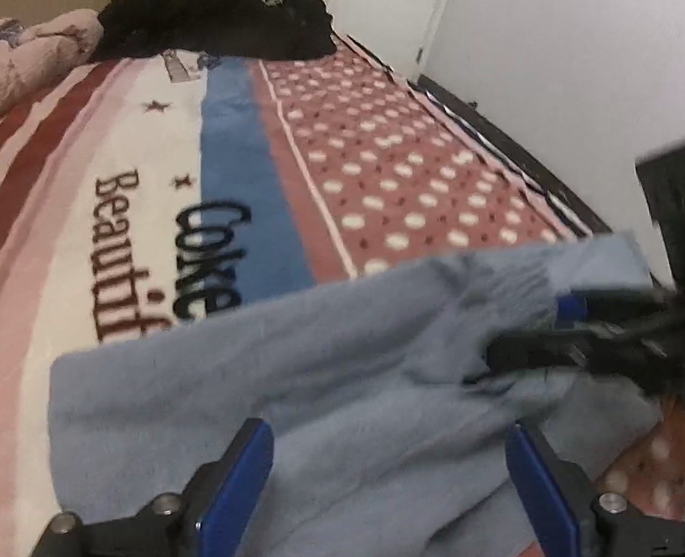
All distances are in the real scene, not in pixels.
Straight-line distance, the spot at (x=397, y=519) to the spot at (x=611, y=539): 113 mm.
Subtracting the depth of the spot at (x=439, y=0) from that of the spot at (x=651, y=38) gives -1176 mm.
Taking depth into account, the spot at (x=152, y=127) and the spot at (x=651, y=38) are 1754 mm apart.
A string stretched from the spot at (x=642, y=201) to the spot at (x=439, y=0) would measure 1941 mm.
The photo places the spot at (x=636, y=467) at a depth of 189 mm.
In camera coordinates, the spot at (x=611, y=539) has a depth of 52 mm.
